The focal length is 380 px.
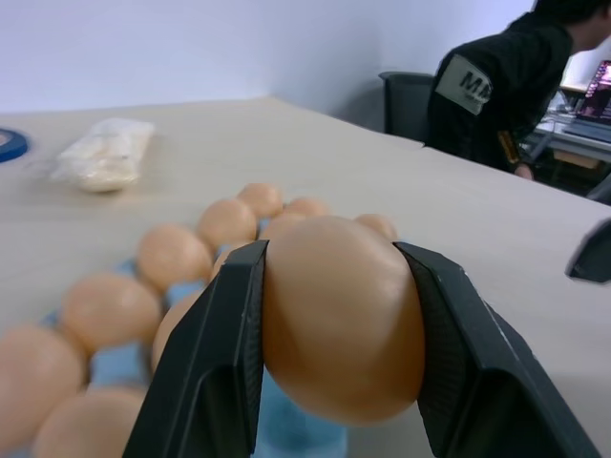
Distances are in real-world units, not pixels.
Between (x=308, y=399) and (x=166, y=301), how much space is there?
131 millimetres

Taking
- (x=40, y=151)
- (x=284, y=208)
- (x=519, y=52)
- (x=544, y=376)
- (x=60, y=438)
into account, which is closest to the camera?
(x=544, y=376)

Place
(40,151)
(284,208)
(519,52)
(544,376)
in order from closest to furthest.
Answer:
(544,376), (284,208), (40,151), (519,52)

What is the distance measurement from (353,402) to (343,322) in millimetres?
17

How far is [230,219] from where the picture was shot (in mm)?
256

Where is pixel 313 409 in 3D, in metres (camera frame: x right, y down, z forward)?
(0.002, 0.040, 0.083)

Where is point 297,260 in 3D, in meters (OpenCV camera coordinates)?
(-0.002, 0.007, 0.088)

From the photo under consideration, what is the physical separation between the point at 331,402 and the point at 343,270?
0.028 m

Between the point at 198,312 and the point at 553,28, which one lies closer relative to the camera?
the point at 198,312

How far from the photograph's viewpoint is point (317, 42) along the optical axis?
2.897 feet

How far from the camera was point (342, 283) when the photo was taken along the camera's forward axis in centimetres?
8.1

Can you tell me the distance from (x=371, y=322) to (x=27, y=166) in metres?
0.448

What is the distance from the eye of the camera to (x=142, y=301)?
0.176m

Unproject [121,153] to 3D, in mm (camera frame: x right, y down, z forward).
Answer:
(-175, -75, 360)

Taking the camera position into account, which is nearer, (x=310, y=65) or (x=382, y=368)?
(x=382, y=368)

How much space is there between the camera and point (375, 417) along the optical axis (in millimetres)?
80

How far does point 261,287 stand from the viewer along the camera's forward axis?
8.6 cm

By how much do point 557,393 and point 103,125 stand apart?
468 millimetres

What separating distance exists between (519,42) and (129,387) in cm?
106.0

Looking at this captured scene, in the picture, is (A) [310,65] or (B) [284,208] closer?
(B) [284,208]

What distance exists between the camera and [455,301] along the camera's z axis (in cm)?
6.9

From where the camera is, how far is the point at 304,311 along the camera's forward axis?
82 millimetres

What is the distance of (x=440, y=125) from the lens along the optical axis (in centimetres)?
94.1
